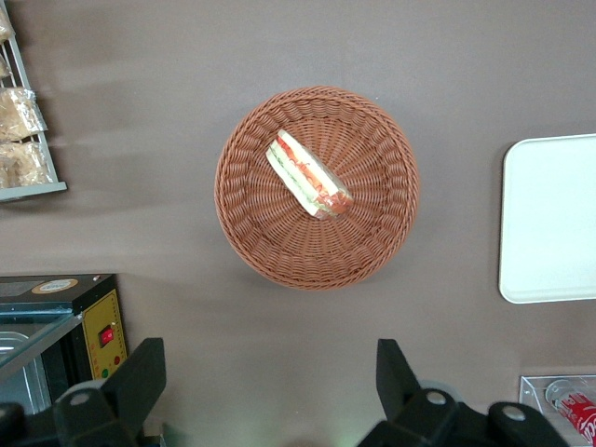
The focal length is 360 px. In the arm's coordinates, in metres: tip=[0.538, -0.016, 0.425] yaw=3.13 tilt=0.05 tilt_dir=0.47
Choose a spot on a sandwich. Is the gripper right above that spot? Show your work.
Sandwich: pixel (308, 175)
Going straight down, the gripper lands at: (303, 212)
Offset right in the picture ≈ 0.011 m
Offset up in the picture ≈ 0.061 m
Picture right, in the arm's axes = (cos(yaw), sin(yaw)) = (cos(3.13), sin(3.13)) = (-1.000, 0.012)
Picture up, in the arm's axes = (-sin(yaw), cos(yaw)) = (-0.012, -1.000)
Move = offset right × picture right + offset up × picture up = 0.011 × (-1.000, 0.012) + 0.061 × (-0.012, -1.000) = (-0.012, -0.061) m
Target = tip + move = (0.538, -0.016) + (-0.012, -0.061) = (0.526, -0.077) m
Distance to move = √((-0.012)² + (-0.061)²) = 0.062 m
Lined up (within 0.02 m)? 0.062 ≥ 0.02, so no
